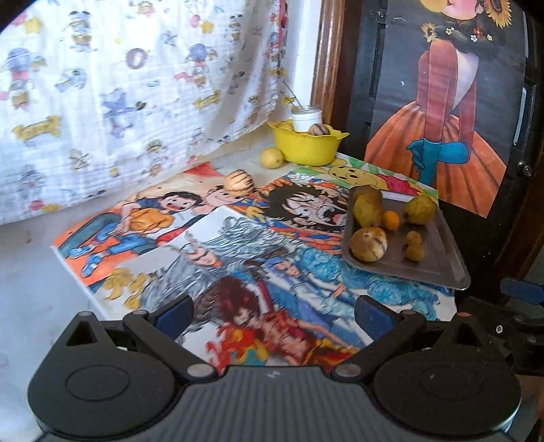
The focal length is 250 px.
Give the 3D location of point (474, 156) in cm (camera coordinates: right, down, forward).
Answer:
(76.4, -30.3, 70.0)

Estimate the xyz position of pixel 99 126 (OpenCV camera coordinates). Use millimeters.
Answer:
(-239, -150, 259)

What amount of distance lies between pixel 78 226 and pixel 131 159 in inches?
5.26

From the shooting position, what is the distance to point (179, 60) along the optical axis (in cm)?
31.2

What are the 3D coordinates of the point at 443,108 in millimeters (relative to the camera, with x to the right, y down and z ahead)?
(621, -470, 683)

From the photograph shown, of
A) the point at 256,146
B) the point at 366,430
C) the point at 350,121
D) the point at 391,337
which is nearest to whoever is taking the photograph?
the point at 366,430

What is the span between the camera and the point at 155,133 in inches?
13.60

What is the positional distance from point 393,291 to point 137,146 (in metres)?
0.410

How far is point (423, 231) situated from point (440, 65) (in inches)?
28.37

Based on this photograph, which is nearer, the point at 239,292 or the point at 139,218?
the point at 239,292

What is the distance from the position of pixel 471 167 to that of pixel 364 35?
25.48 inches

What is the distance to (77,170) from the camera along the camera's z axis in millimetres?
257

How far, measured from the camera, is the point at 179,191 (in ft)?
1.487

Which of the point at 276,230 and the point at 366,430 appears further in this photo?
the point at 276,230

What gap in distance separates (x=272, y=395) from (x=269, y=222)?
34.5 cm

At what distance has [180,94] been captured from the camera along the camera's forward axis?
0.350 m

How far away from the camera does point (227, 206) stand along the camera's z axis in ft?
1.325

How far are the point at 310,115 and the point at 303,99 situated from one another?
0.211m

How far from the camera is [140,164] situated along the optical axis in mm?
345

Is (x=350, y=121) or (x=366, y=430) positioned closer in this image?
(x=366, y=430)

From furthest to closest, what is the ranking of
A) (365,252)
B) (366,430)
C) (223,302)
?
(365,252)
(223,302)
(366,430)

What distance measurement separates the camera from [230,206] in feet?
1.324

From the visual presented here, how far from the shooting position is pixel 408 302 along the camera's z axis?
0.261 meters
